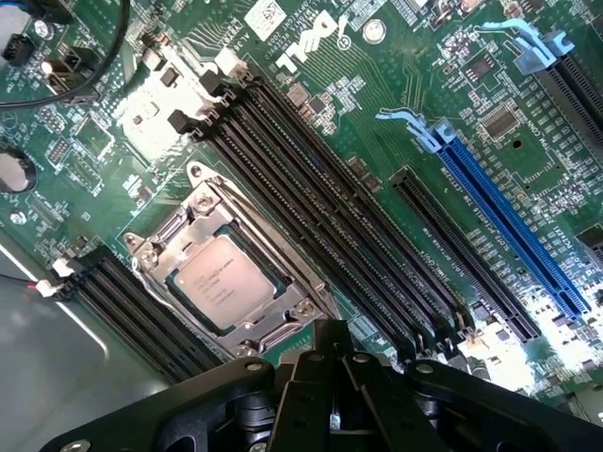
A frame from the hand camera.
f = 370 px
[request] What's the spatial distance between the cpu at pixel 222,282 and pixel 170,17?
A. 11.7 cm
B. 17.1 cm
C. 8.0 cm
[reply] A
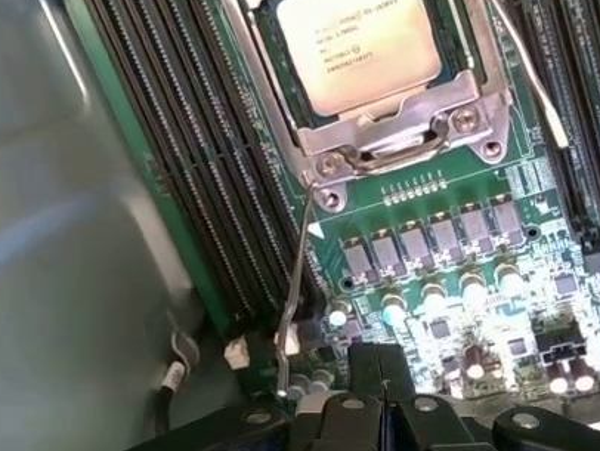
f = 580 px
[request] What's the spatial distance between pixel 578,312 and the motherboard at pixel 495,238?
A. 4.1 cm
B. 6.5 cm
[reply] A
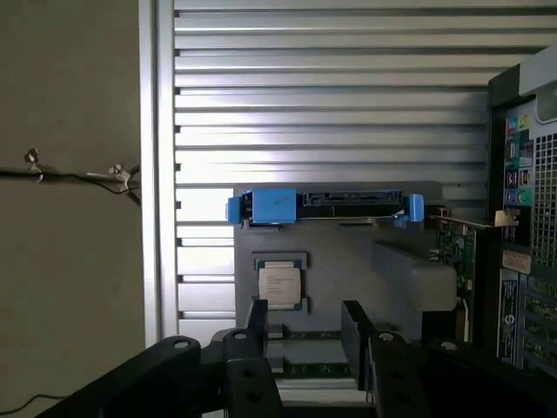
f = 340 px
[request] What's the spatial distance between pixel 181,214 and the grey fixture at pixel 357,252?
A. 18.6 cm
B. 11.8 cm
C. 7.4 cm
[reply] A
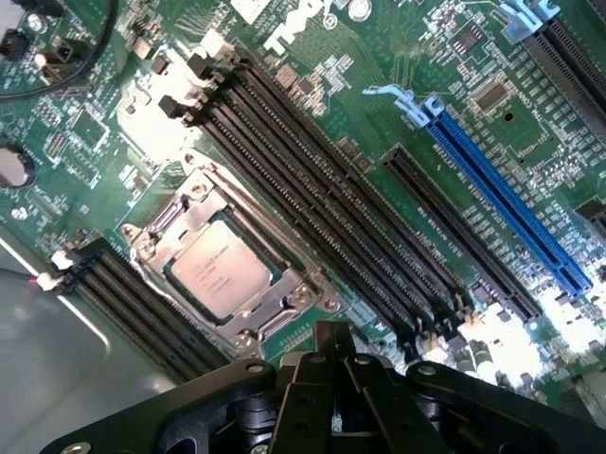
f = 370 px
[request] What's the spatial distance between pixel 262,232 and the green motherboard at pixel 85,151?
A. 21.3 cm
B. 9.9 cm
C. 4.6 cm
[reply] B
